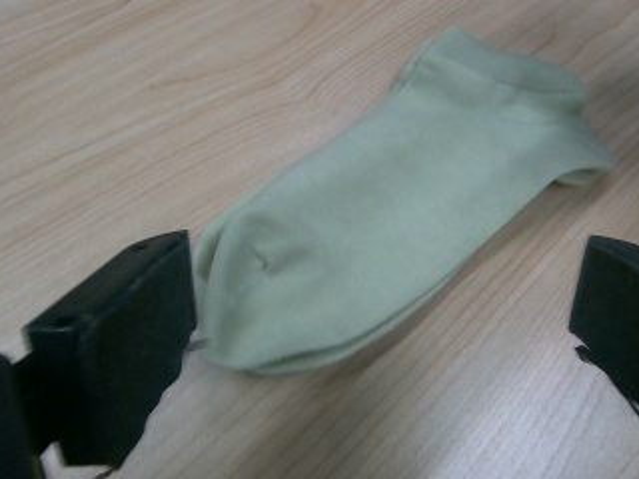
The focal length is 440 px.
Any idea how far the point at (440, 184) is from the point at (246, 158), in inches? Leave out the unit.
3.2
In this picture, how far from the camera is the point at (556, 234), in inches? Leave out the unit.
6.9
From the camera's point of view, which is nearer: the point at (42, 132) or the point at (26, 260)?
point at (26, 260)
